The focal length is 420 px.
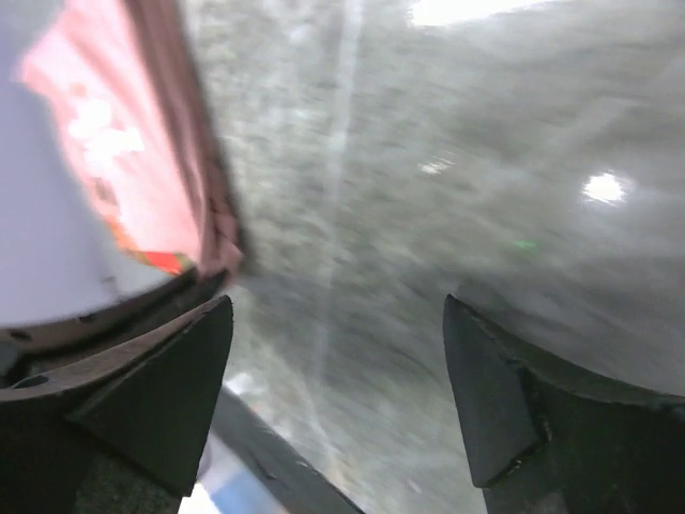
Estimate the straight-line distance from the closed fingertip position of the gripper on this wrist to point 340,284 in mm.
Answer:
52

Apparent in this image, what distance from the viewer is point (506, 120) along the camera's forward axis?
4.38 inches

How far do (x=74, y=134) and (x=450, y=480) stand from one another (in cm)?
34.5

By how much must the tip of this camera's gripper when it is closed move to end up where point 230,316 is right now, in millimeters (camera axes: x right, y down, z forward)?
(-38, 4, 2)

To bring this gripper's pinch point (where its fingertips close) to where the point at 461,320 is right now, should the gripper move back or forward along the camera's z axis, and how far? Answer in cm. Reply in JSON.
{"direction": "back", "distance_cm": 2.4}

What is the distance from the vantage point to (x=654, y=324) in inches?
4.07

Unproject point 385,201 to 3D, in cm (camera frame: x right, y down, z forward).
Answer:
(1.3, -2.0, 15.7)

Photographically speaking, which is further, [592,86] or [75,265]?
[75,265]

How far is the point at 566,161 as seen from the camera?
0.104 meters

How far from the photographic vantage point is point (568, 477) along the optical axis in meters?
0.065

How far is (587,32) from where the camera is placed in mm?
91

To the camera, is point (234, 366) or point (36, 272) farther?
point (36, 272)

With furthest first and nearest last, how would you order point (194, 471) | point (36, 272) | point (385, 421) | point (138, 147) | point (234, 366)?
1. point (36, 272)
2. point (234, 366)
3. point (138, 147)
4. point (385, 421)
5. point (194, 471)

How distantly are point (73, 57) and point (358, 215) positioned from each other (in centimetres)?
23.0

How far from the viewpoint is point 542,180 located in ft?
0.362

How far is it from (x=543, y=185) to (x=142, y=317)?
19.5 cm

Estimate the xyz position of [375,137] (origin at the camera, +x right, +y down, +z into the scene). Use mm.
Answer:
(8, -41, 148)

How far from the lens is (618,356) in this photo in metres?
0.113

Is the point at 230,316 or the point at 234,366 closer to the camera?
the point at 230,316

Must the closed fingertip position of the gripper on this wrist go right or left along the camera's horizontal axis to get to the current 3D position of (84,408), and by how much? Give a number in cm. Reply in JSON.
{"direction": "left", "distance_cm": 3.9}

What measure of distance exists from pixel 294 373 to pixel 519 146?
8.68 inches

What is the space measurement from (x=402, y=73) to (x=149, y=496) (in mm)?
130

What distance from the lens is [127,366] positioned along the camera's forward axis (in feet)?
0.281

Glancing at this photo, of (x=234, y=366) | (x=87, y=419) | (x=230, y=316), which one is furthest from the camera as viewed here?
(x=234, y=366)

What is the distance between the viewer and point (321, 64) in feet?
0.505

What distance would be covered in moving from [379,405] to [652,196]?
0.162 m

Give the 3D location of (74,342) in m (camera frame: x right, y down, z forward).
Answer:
(-0.122, 0.038, 0.184)
